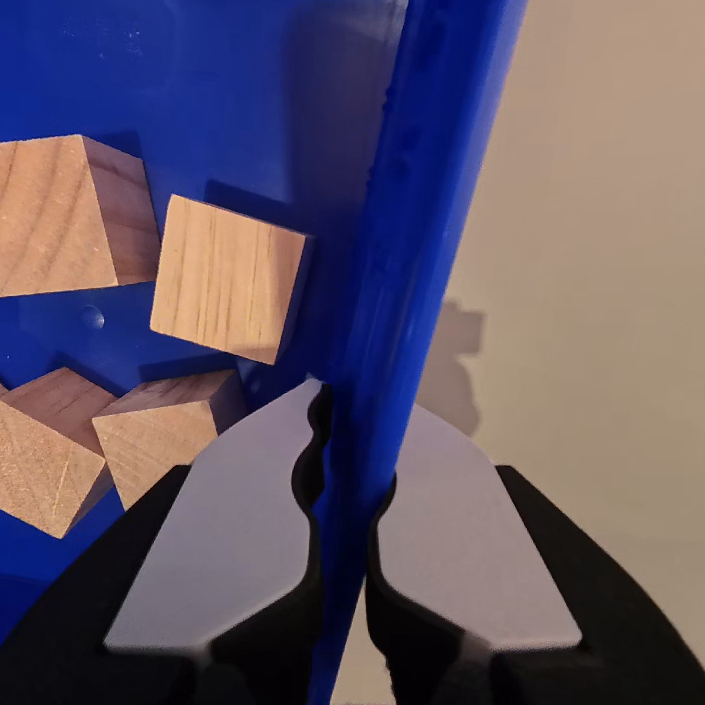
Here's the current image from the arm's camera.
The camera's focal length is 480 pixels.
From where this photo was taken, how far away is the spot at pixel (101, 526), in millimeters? I'd say 198 mm.
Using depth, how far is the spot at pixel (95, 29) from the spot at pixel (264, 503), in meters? My estimate is 0.158 m.
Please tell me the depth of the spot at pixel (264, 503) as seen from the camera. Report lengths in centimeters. Roughly 8.5 cm.
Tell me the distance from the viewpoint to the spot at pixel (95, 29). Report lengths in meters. Maybe 0.160 m.
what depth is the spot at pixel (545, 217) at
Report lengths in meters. Maybe 0.176 m.
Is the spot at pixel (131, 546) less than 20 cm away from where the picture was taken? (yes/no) Yes
